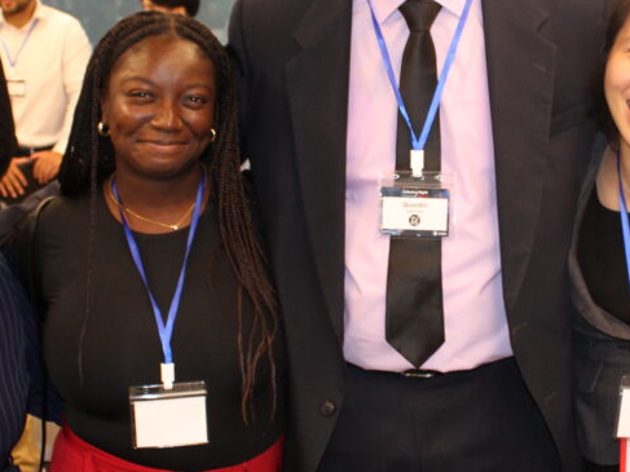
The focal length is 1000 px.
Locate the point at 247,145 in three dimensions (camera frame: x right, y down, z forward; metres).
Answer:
(-0.13, -0.18, 1.98)

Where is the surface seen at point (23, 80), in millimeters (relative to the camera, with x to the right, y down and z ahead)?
(-1378, -749, 4965)

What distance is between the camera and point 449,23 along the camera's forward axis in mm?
1786

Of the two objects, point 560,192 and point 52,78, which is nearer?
point 560,192

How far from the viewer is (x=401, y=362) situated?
5.62 ft

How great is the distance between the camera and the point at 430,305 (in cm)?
169

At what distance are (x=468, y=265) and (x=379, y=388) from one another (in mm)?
261

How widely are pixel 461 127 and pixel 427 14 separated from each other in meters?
0.22

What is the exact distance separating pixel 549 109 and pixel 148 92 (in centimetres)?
70

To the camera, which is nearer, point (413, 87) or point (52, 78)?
point (413, 87)

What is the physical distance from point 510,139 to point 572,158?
126mm

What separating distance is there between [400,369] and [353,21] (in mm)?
640

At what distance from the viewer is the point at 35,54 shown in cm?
497

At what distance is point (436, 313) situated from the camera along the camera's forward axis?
169cm

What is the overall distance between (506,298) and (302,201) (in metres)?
0.40

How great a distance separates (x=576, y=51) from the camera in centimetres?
175

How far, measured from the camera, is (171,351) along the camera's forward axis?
177 cm

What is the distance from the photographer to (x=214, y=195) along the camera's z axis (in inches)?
73.9

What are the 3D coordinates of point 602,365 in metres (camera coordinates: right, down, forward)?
(0.49, 0.22, 1.67)

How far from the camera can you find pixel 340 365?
5.68 feet

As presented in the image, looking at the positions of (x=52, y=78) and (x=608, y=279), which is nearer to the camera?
(x=608, y=279)
